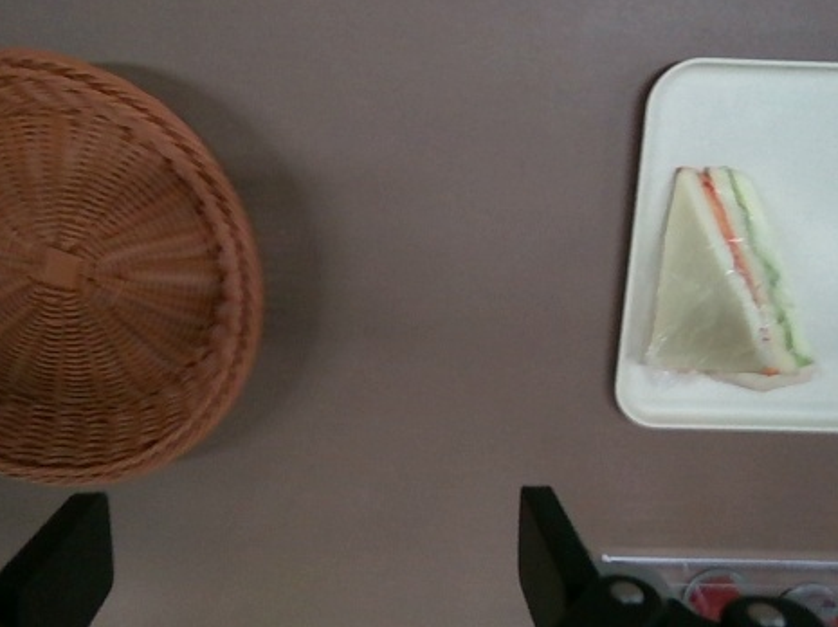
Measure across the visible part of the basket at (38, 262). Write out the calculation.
Real span ≈ 28.7 cm
Opposite edges: (46, 54), (46, 481)
Span in the image = 481 − 54 = 427 px
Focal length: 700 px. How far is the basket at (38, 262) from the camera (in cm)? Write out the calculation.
Distance = focal length × real span / span in the image = 700 × 28.7 / 427 = 47.0 cm
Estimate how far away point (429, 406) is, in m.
0.527
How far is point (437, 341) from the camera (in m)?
0.514
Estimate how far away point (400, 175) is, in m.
0.483
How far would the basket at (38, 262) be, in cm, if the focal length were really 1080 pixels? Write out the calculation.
Distance = focal length × real span / span in the image = 1080 × 28.7 / 427 = 72.6 cm
